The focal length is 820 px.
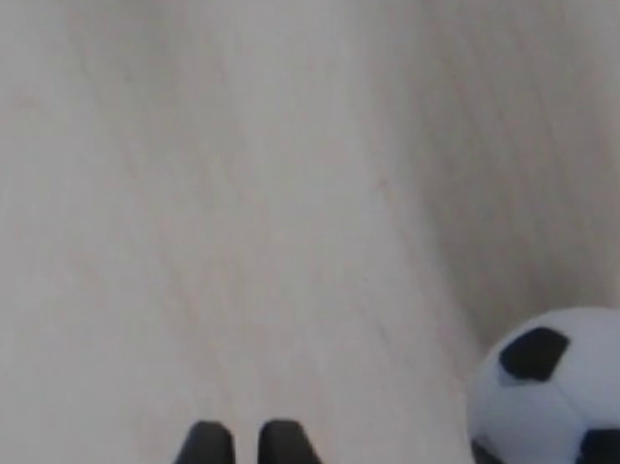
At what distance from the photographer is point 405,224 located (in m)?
0.14

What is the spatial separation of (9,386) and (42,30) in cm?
6.4

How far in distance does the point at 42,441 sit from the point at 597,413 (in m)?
0.10

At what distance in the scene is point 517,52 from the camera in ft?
0.43

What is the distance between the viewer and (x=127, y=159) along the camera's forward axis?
13.9 cm

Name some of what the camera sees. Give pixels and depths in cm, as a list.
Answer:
- soccer ball (597, 428): 10.5 cm

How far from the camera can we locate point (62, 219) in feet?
0.46

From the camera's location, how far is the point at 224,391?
14.4 centimetres

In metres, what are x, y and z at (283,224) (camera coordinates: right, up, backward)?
(-0.005, 0.001, -0.139)

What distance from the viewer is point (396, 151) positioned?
0.444 feet

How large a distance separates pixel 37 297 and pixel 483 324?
7.8 cm

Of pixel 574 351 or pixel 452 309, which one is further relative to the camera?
pixel 452 309

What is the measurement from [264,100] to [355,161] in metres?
0.02

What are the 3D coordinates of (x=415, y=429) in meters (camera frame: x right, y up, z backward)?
(0.018, -0.034, -0.143)

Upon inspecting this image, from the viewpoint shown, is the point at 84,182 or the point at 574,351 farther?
the point at 84,182

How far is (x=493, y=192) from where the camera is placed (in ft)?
0.44

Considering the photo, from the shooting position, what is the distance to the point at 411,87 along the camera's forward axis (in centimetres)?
13.3
